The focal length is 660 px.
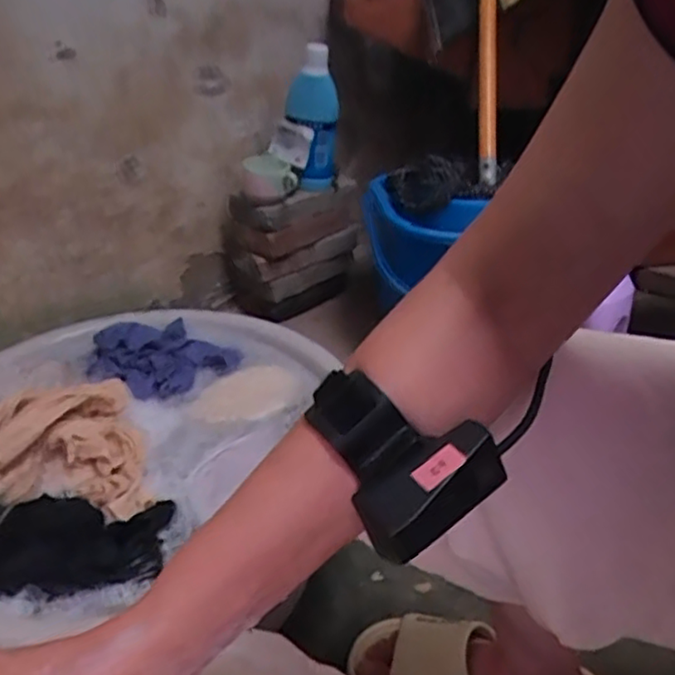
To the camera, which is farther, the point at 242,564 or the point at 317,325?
the point at 317,325

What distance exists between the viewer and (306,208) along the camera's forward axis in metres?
1.264

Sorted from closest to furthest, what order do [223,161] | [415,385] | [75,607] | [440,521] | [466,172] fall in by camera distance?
[440,521] → [415,385] → [75,607] → [466,172] → [223,161]

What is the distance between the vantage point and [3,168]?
920mm

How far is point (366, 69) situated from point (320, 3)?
0.170m

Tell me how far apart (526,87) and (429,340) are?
1.064m

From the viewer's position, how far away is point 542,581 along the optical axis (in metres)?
0.384

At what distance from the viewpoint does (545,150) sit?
0.983 feet

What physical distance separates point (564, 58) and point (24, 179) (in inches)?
38.89

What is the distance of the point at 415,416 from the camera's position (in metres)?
0.320

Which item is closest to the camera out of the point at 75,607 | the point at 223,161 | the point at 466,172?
the point at 75,607

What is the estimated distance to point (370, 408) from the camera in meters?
0.312

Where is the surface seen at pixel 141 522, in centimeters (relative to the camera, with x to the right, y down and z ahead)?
(-17.8, 16.7, 60.2)

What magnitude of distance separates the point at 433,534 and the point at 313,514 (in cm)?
5.6

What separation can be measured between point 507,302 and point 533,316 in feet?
0.048

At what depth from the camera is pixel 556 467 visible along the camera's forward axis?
38.6 centimetres

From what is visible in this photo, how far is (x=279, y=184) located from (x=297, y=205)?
78 mm

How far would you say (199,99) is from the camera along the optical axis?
1.220 meters

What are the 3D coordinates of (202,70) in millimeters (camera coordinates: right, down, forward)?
(-234, -464, 1155)

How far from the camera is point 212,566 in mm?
286

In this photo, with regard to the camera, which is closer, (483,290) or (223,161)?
(483,290)

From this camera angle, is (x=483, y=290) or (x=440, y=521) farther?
(x=483, y=290)

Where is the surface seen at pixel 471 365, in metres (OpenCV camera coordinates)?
(0.066, 0.014, 0.327)
